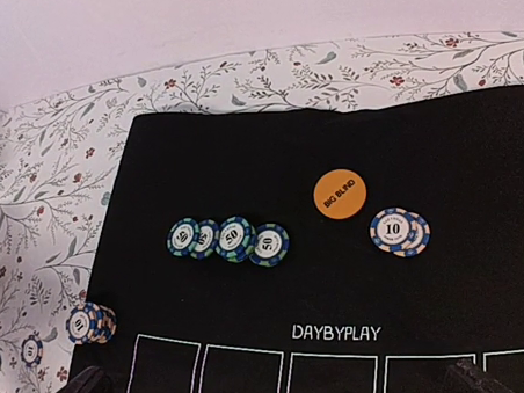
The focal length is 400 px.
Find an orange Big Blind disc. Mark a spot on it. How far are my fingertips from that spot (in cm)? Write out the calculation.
Where the fingertips would meet: at (278, 391), depth ~ 9.3 cm
Orange Big Blind disc: at (339, 194), depth ~ 35.7 cm
Forward = object depth - fingertip depth = 35.7 - 9.3 = 26.4 cm
Right of the fingertips ~ 5.8 cm
Down from the fingertips ~ -4.8 cm
Total distance = sqrt(forward**2 + right**2 + down**2) = sqrt(26.4**2 + 5.8**2 + (-4.8)**2) = 27.5 cm
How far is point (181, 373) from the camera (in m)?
0.320
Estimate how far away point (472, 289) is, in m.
0.277
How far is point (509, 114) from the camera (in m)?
0.327
